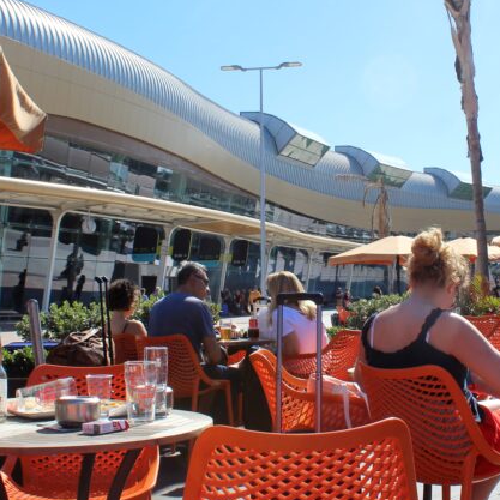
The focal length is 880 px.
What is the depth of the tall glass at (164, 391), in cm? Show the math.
Opposite edges: (154, 345), (162, 418)
True span ≈ 27.3 cm
Span in pixels = √((162 − 154)² + (418 − 345)²) = 73 px
Depth = focal length × true span ÷ span in pixels = 880 × 27.3 ÷ 73 = 329.1 cm
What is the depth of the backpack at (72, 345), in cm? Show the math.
Opposite edges: (46, 357), (105, 350)
True span ≈ 39.8 cm
Span in pixels = √((105 − 46)² + (357 − 350)²) = 59 px
Depth = focal length × true span ÷ span in pixels = 880 × 39.8 ÷ 59 = 593.6 cm
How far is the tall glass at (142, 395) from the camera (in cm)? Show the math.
Opposite edges: (139, 360), (141, 422)
True span ≈ 22.4 cm
Span in pixels = √((141 − 139)² + (422 − 360)²) = 62 px
Depth = focal length × true span ÷ span in pixels = 880 × 22.4 ÷ 62 = 317.9 cm
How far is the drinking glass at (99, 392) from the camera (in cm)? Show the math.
Opposite edges: (99, 373), (99, 417)
True span ≈ 16.6 cm
Span in pixels = 417 − 373 = 44 px
Depth = focal length × true span ÷ span in pixels = 880 × 16.6 ÷ 44 = 332.0 cm
